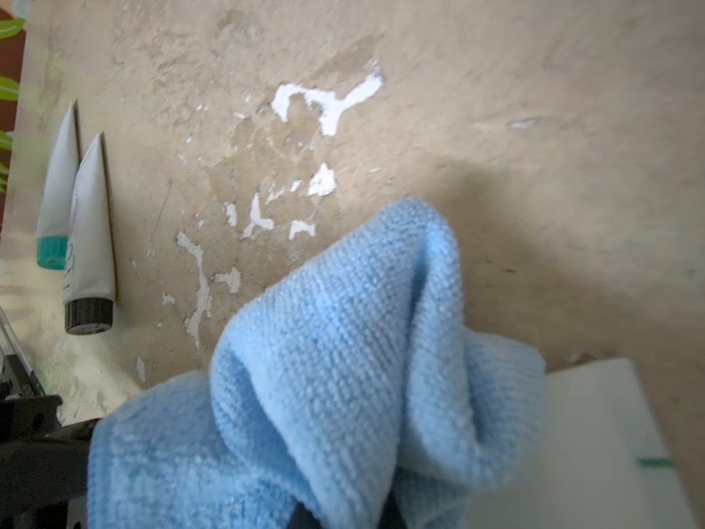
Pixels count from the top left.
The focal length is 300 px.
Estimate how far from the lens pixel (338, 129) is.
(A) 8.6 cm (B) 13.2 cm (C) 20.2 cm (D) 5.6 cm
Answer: (B)
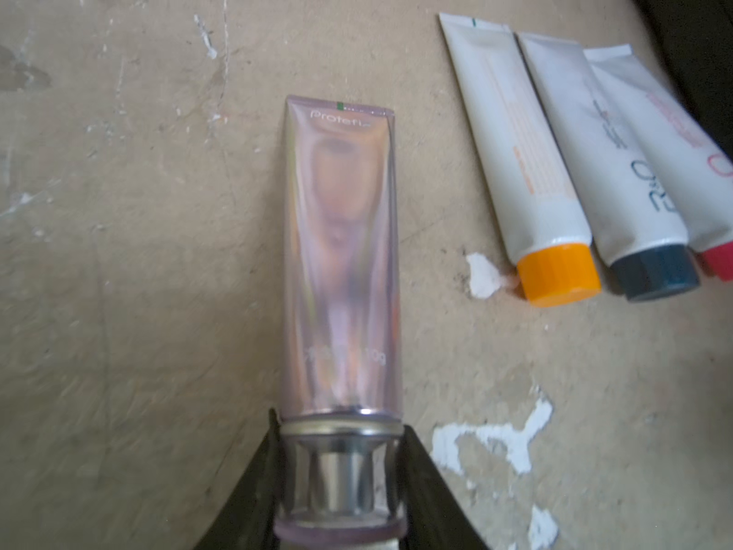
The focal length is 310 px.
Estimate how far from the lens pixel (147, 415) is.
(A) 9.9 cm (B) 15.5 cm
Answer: (A)
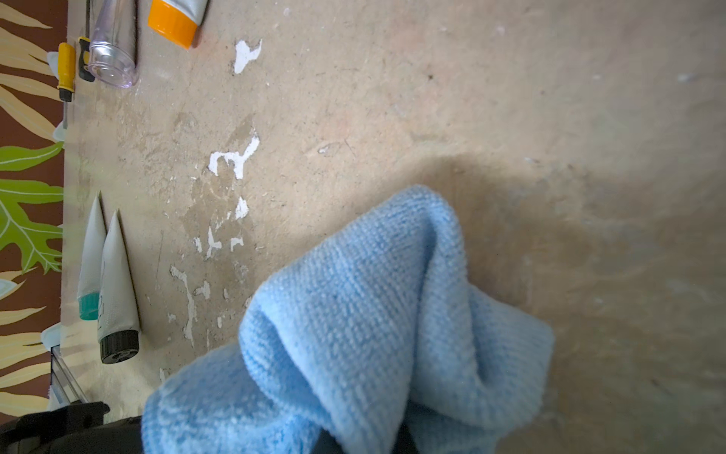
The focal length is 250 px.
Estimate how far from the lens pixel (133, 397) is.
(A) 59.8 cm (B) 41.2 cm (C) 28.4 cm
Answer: (C)
